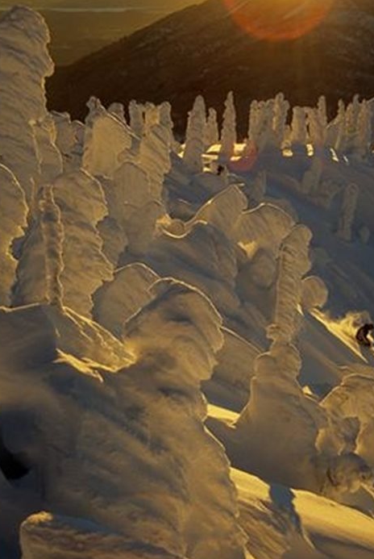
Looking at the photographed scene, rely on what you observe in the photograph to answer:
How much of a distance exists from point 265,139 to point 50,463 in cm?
6602

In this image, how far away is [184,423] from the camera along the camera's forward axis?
372 inches

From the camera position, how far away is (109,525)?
27.6ft

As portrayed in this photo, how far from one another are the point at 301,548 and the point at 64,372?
4.98 meters

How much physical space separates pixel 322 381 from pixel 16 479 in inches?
901

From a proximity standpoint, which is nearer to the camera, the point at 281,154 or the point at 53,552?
the point at 53,552

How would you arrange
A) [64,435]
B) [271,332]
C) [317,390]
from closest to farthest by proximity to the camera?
[64,435], [271,332], [317,390]

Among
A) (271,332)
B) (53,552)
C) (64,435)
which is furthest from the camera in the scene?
(271,332)

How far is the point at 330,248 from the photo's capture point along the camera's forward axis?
58.0 meters

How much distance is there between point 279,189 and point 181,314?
5669 centimetres

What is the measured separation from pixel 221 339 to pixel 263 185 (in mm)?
48122

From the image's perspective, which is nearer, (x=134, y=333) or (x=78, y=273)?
(x=134, y=333)

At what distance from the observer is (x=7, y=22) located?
79.1 feet

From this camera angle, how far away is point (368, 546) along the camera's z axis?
12.6 meters

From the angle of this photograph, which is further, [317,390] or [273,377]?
[317,390]

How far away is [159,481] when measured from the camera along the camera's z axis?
28.9 feet

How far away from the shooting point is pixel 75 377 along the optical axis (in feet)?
29.7

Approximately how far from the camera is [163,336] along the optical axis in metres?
9.62

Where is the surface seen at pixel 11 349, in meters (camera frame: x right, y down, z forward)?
(-2.17, 0.87, 9.25)

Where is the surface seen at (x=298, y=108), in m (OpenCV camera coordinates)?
(11.82, -18.09, 78.44)

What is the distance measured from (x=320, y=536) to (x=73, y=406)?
5.58m

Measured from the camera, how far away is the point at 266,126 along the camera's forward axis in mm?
73775

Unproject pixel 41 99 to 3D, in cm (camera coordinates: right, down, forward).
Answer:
(-503, -622, 2576)
